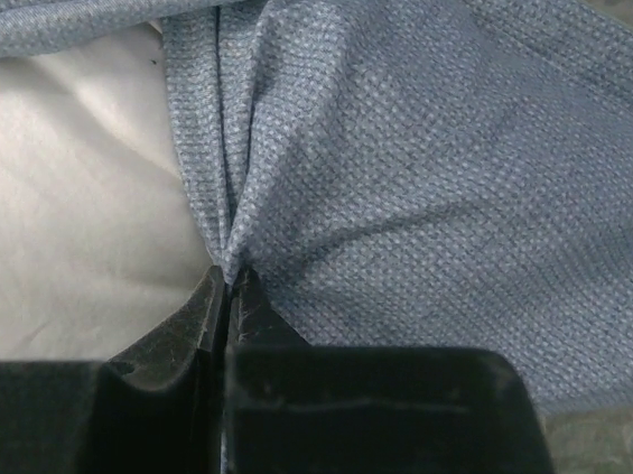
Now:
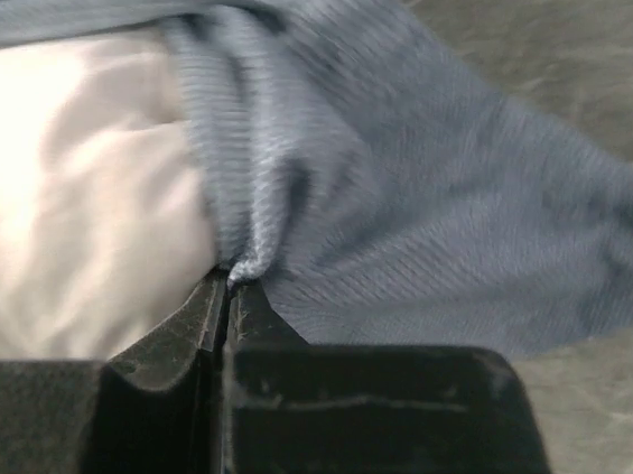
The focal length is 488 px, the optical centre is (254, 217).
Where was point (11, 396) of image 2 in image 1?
on the gripper
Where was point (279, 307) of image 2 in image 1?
moved
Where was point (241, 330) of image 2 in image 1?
on the gripper
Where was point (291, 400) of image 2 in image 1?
on the gripper
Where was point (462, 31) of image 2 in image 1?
out of view
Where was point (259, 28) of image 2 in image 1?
out of view
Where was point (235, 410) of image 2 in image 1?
on the gripper
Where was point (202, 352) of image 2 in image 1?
on the gripper
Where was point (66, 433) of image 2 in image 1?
on the gripper
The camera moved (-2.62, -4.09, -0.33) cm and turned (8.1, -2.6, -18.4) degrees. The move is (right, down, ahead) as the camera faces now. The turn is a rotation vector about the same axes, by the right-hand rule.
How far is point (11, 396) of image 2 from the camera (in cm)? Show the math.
In image 1: it moves with the camera, so can't triangulate
Depth by eye ≈ 3.2 cm
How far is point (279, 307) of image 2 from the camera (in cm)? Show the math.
In image 1: it moved, so can't triangulate
Depth by eye ≈ 14.1 cm
